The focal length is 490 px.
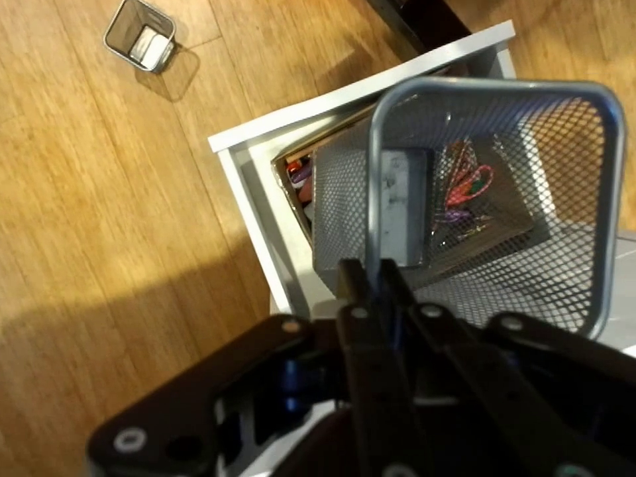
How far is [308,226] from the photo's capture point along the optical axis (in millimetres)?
593

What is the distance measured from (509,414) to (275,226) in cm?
56.6

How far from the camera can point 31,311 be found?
95.7 centimetres

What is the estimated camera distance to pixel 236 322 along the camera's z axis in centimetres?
100.1

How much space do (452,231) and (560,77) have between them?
593 mm

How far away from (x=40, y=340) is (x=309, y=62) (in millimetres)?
787

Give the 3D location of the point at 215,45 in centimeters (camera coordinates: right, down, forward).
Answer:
(-19.7, -37.0, 92.1)

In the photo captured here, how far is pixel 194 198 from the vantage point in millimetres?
953

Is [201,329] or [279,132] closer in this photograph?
[279,132]

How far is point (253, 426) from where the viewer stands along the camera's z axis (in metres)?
0.110

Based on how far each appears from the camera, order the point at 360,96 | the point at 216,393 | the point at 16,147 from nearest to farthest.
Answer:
the point at 216,393 → the point at 360,96 → the point at 16,147

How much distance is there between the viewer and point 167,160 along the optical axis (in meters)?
0.936

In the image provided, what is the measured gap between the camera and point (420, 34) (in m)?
0.819

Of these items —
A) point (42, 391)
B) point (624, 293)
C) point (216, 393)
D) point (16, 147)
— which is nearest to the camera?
point (216, 393)

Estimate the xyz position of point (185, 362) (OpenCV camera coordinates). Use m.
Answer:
(-0.280, 0.261, 1.006)

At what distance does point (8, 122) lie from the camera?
89.1 centimetres

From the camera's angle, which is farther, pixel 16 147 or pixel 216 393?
pixel 16 147

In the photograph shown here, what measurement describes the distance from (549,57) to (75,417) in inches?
47.79

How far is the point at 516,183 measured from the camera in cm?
55.8

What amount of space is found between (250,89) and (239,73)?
0.036 metres

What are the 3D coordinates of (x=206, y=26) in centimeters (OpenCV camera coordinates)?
(-21.3, -40.5, 91.5)

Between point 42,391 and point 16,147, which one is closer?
point 16,147

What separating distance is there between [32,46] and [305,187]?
671mm
